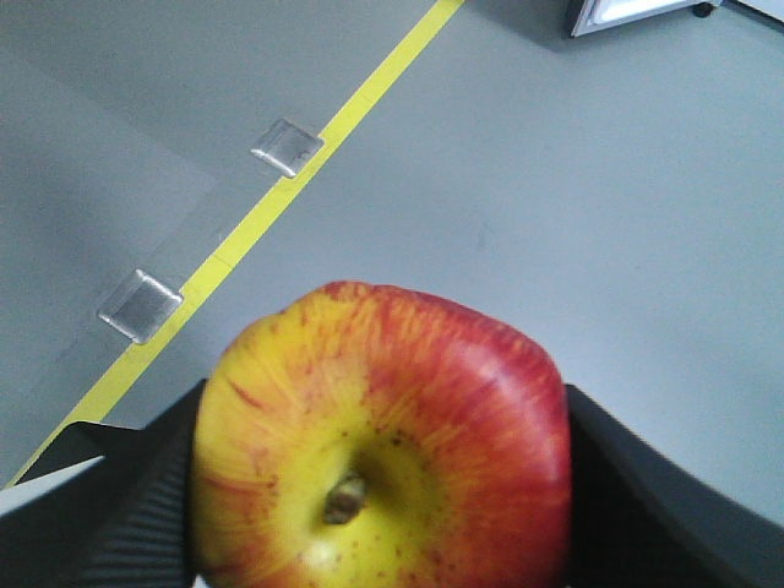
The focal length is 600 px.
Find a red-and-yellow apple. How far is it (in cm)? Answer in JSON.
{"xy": [404, 404], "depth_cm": 9.6}
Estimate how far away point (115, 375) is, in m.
1.100
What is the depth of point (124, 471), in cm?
9.0
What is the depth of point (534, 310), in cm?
116.4
